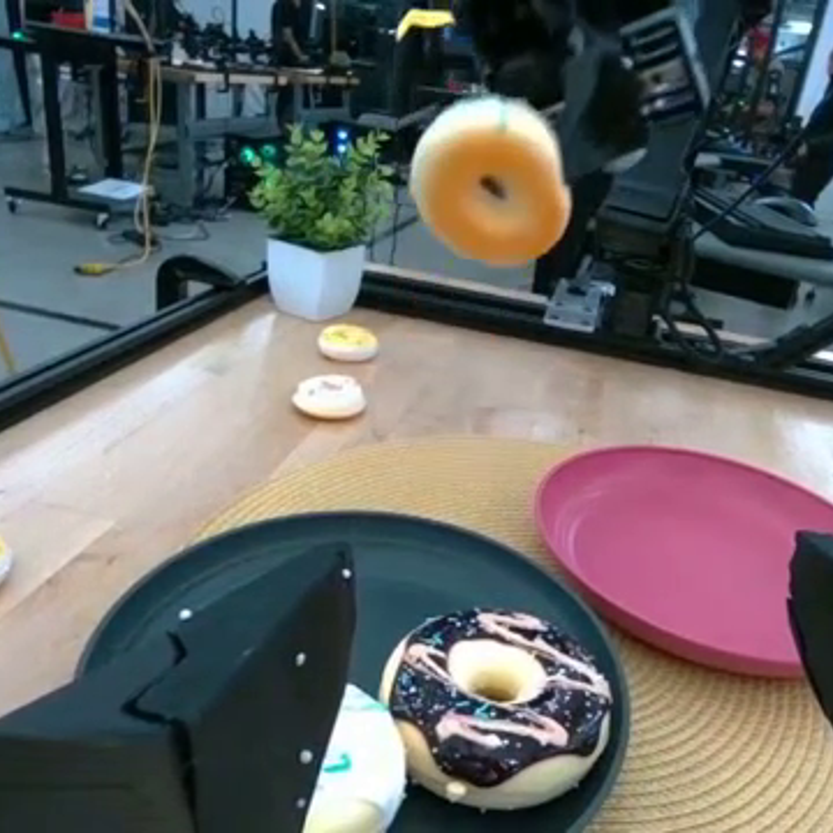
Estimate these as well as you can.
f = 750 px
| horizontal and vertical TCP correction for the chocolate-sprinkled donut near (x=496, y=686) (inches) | left: 0.4 / down: 4.9 |
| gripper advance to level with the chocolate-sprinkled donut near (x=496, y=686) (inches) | 4.9 |
